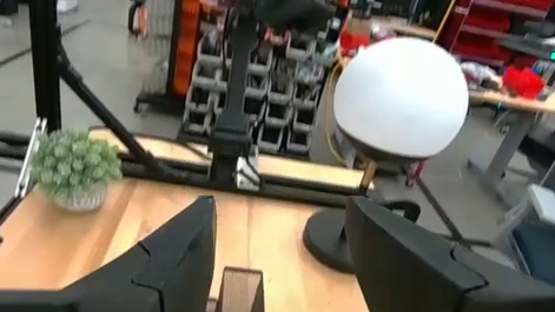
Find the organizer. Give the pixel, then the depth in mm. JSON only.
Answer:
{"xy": [239, 297], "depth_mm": 502}

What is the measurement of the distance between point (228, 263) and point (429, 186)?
2436mm

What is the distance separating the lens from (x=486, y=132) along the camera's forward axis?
13.182 ft

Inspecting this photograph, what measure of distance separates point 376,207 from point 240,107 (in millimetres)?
663

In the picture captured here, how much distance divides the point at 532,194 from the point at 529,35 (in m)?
3.20

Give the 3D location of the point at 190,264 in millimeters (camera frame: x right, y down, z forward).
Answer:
(-17, 21, 74)

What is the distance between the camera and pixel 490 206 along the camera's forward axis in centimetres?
273.1

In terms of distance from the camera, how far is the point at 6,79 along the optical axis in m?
2.83

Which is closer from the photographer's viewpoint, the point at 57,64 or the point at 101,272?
the point at 101,272

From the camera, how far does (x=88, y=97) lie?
0.68 metres

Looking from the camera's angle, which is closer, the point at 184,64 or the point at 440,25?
the point at 184,64

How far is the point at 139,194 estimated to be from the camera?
734mm

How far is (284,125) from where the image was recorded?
7.976 ft

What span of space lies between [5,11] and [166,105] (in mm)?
2790

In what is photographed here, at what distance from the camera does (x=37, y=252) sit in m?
0.56

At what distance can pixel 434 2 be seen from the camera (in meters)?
4.49

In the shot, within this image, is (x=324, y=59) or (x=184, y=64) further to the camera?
(x=184, y=64)

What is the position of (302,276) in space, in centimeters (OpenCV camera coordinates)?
(4.0, 20.3, 65.7)
